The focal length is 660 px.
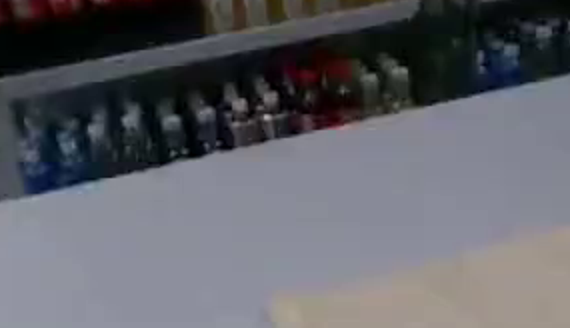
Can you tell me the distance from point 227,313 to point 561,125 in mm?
359

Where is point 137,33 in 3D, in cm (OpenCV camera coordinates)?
(-29.2, -25.5, 135.6)

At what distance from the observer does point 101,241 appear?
51.6 cm

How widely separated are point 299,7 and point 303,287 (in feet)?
3.409

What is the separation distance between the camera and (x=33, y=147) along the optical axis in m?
1.411

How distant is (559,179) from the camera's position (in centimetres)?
50.4

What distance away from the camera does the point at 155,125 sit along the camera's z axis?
1.442 meters

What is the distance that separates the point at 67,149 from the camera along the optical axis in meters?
1.380

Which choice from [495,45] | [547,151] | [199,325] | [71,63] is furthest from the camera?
[495,45]

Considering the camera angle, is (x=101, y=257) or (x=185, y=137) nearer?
(x=101, y=257)

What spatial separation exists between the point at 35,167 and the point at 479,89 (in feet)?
3.206

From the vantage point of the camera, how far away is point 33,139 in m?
1.438

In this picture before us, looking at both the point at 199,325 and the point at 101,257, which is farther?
the point at 101,257

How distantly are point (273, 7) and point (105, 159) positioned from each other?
0.461 m

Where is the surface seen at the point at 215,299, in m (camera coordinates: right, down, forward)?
(-0.046, 0.088, 0.424)

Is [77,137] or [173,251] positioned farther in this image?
[77,137]

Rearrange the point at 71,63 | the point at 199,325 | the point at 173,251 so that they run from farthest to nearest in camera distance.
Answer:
the point at 71,63 → the point at 173,251 → the point at 199,325

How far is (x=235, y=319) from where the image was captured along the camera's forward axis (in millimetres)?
401

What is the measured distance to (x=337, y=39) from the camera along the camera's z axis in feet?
5.205

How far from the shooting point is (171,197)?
0.567 metres

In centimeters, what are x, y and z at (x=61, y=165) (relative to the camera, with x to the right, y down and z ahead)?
(-46.7, 0.5, 139.8)

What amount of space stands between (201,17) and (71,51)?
0.263 m

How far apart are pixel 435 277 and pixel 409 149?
0.199 metres
